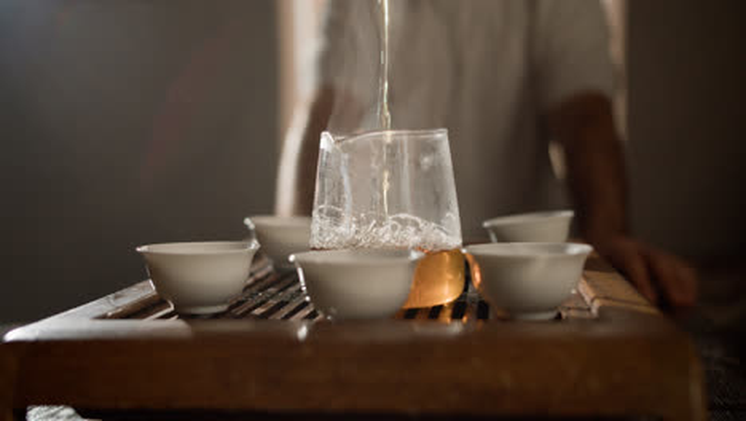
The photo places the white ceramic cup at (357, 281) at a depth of 53.8 cm.
